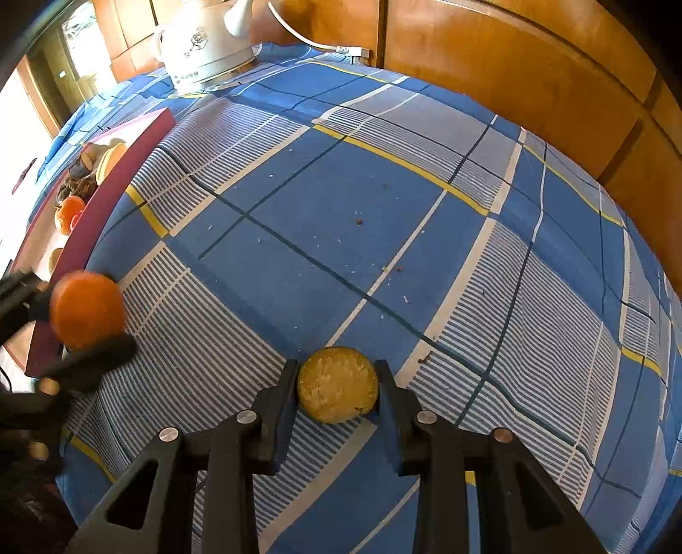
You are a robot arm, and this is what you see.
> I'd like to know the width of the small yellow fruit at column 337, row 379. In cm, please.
Approx. 3.3 cm.
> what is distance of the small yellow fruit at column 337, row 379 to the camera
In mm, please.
Approx. 100 mm.
